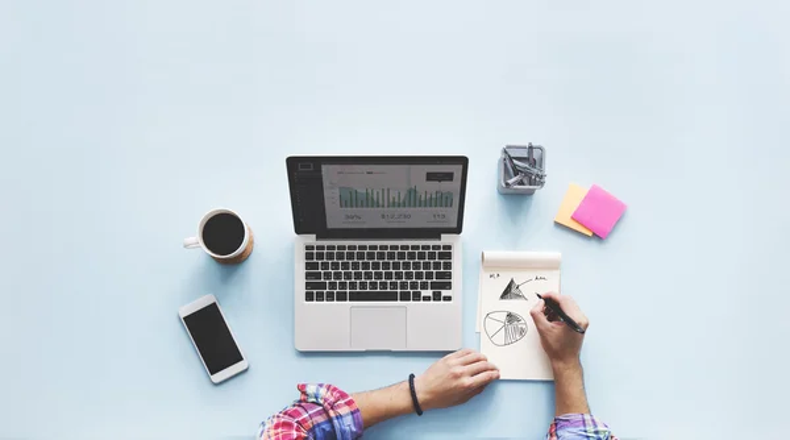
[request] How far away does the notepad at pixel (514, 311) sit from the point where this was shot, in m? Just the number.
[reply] 1.513
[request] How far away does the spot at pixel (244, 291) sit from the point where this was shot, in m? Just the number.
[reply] 1.527
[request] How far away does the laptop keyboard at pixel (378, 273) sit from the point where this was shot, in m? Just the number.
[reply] 1.500
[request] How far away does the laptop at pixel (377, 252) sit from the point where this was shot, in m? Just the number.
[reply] 1.498
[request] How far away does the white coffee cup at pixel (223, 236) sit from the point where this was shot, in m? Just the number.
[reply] 1.461
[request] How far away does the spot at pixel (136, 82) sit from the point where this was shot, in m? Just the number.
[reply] 1.547
